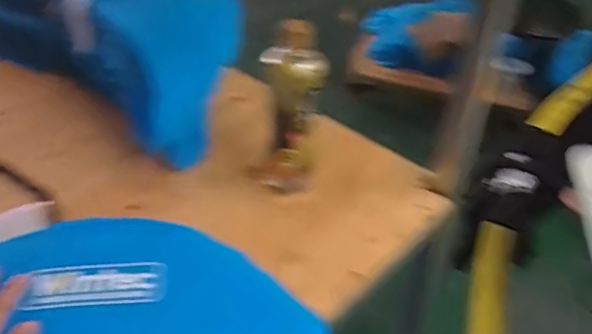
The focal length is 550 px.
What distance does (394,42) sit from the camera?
8.451 feet

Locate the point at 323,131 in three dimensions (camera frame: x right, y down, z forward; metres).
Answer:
(0.037, -0.049, 0.755)

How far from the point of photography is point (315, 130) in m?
0.75

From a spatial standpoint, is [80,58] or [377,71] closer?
[80,58]

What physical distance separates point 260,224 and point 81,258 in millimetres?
204

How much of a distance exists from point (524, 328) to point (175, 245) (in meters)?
1.15

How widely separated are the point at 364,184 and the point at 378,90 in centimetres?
182.8

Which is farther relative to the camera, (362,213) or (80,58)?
(80,58)

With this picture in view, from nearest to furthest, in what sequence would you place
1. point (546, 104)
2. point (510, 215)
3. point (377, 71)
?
point (510, 215) < point (546, 104) < point (377, 71)

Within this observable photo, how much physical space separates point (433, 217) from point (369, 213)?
8.4 cm

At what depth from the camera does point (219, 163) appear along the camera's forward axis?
2.403ft

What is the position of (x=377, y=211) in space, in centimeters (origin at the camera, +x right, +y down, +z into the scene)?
(10.4, 5.6, 70.2)

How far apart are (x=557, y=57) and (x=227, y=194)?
1583mm

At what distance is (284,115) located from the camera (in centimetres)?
64.4

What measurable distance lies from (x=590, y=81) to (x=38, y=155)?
1122mm

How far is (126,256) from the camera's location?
578 millimetres

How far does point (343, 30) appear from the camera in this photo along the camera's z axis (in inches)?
89.51

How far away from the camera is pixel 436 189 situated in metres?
0.75

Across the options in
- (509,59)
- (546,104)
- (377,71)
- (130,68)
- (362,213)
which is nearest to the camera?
(362,213)

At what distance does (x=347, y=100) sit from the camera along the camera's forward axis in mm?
2490

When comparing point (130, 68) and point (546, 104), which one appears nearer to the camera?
point (130, 68)

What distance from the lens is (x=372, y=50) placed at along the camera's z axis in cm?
259.4

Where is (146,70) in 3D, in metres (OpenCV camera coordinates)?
(-0.207, -0.134, 0.764)
